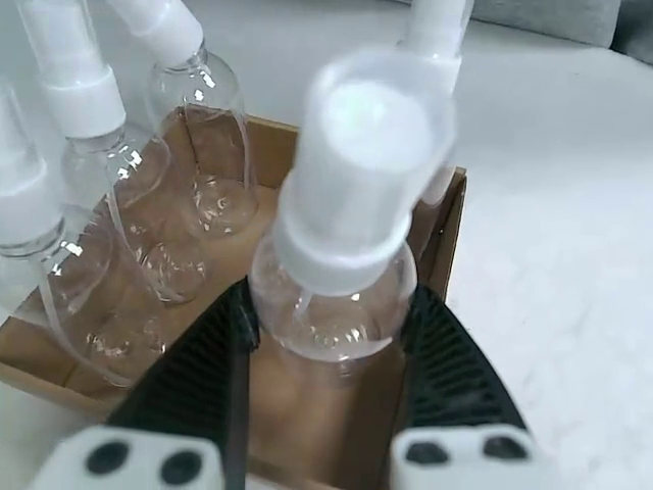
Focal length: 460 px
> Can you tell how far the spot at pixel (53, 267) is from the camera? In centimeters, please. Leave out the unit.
14.5
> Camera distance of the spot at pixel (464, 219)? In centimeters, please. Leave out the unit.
27.9
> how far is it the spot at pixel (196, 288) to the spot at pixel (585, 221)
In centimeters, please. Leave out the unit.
23.3
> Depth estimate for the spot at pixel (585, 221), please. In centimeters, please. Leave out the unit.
28.3
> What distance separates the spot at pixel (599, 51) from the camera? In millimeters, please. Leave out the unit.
376
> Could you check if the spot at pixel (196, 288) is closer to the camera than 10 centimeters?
No
